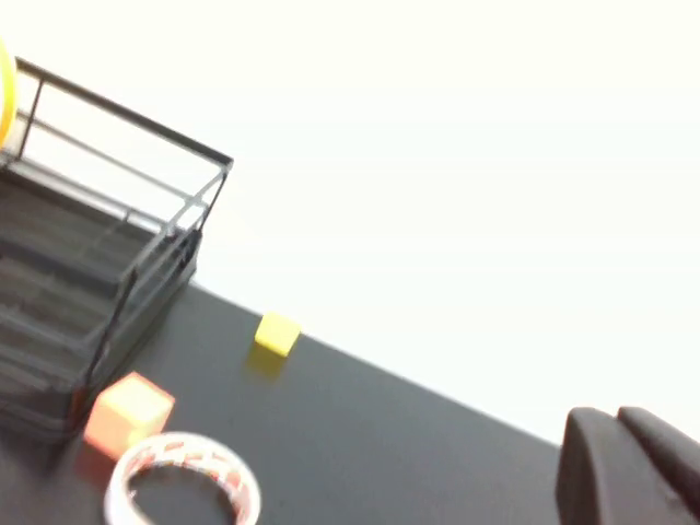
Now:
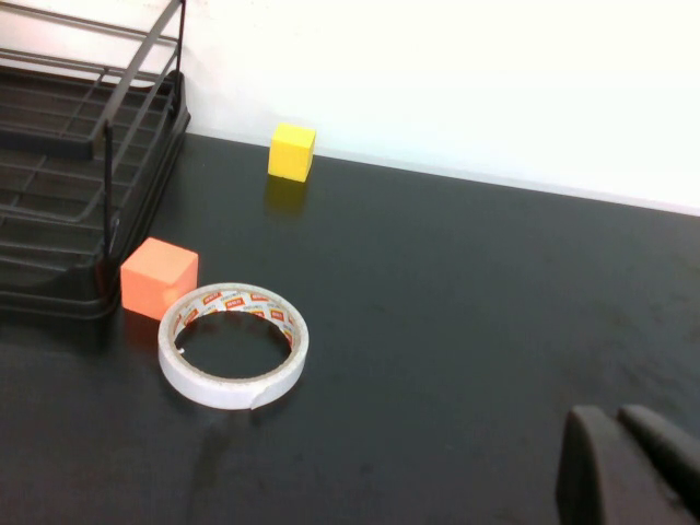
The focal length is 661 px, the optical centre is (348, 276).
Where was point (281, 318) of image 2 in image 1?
[235, 484]
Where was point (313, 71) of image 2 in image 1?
[319, 260]
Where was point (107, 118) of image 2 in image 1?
[137, 264]
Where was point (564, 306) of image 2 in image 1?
out of view
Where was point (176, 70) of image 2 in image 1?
[199, 230]
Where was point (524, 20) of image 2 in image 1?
[512, 266]
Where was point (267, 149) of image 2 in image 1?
[258, 318]
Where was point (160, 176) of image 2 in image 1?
[155, 317]
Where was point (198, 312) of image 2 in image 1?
[156, 457]
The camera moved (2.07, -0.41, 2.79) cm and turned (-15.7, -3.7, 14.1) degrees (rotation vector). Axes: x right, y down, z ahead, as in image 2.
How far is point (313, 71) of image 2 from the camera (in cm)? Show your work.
Match in image 1: (319, 260)
Lens distortion: small
Corrected for the turn = (319, 260) rotated by (15.7, 3.7, -14.1) degrees = (335, 77)
Parallax in x = 335 - 313 = 22 px
Pixels from centre = 335 - 348 = -13 px
Depth = (focal length * move right - pixels from centre * move ahead) / parallax = (661 * 2.07 - (-13) * 2.79) / 22 = (1368.27 - (-36.27)) / 22 = 1404.54 / 22 = 63.8 cm
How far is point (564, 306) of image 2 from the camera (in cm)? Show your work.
Match in image 1: out of view, so can't triangulate
Estimated depth ~ 54.9 cm
